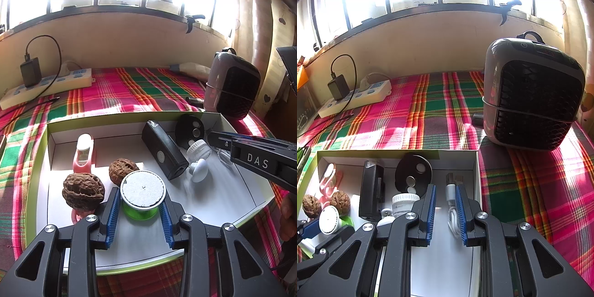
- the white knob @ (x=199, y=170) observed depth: 5.3 in
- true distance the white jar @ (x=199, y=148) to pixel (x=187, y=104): 6.1 in
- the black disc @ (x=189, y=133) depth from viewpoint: 6.7 in
